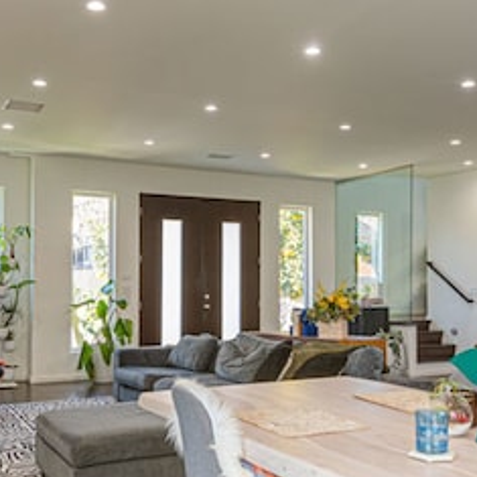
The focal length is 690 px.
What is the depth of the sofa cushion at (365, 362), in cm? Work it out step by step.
Edge pixels: (341, 370), (384, 370)
Actual span ≈ 28.5 cm
Apparent span = 384 − 341 = 43 px
Distance from the camera = focal length × actual span ÷ apparent span = 690 × 28.5 ÷ 43 = 457.3 cm
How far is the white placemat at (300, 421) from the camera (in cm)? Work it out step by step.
Edge pixels: (244, 423), (358, 423)
Actual span ≈ 35.6 cm
Apparent span = 358 − 244 = 114 px
Distance from the camera = focal length × actual span ÷ apparent span = 690 × 35.6 ÷ 114 = 215.5 cm
